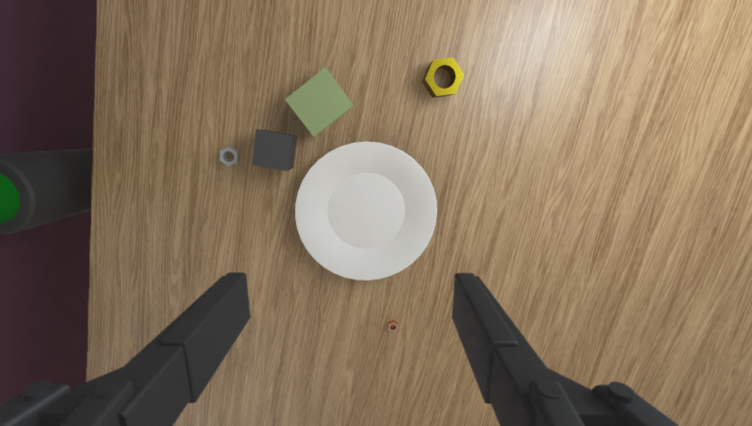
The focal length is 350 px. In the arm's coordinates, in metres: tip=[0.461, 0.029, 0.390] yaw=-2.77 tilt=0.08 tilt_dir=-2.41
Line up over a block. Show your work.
Block: at (274, 150)
Going straight down, the gripper lands at: (349, 185)
Error right in the image: about -0.080 m
Error up in the image: about 0.043 m
Image right, in the arm's axes = (cos(yaw), sin(yaw)) = (cos(-2.77), sin(-2.77)) = (-0.932, -0.363)
Image up, in the arm's axes = (-sin(yaw), cos(yaw)) = (0.363, -0.932)
Move = error right * image right + error up * image up = -0.080 * (-0.932, -0.363) + 0.043 * (0.363, -0.932) = (0.090, -0.011) m
Target = tip + move = (0.461, 0.029) + (0.090, -0.011) = (0.551, 0.018) m
Length of the move = sqrt(0.090^2 + (-0.011)^2) = 0.091 m
Lined up to begin with (within 0.02 m)? 0.091 >= 0.02, so no
